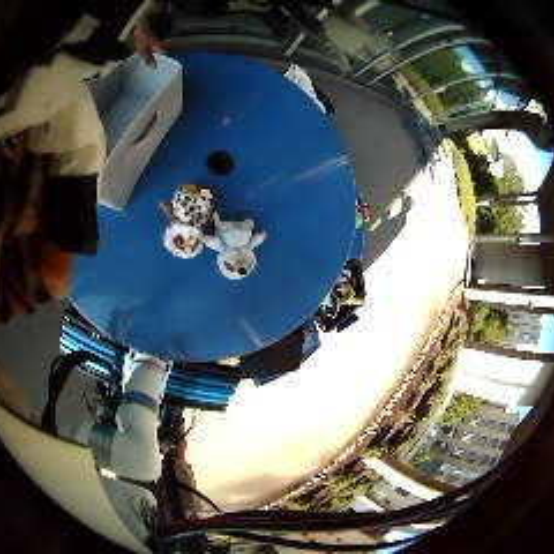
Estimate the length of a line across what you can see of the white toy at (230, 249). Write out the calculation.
True size: about 13.1 cm
Opposite edges: (221, 273), (242, 219)
Apparent size = sqrt((242 - 221)^2 + (273 - 219)^2) = 58 px
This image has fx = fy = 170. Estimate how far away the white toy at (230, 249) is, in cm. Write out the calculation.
Distance from the camera = focal length * true size / apparent size = 170 * 13.1 / 58 = 38.4 cm
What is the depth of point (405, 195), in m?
2.381
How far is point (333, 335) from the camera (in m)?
1.776
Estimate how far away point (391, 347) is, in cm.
235.4
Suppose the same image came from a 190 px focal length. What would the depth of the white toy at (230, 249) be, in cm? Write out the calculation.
Distance from the camera = focal length * true size / apparent size = 190 * 13.1 / 58 = 42.9 cm
